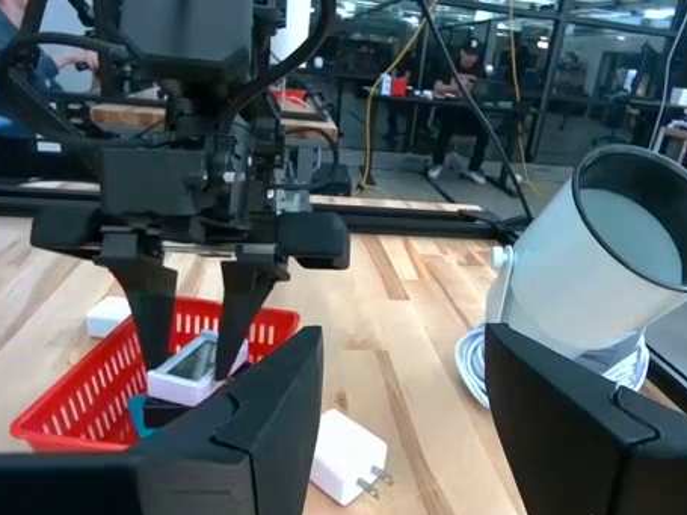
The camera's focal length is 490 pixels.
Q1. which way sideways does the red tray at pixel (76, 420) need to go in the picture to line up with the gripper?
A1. Right

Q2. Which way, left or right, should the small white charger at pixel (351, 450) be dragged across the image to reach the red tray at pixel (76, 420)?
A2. Left

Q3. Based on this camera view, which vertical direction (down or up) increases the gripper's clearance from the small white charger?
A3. Up

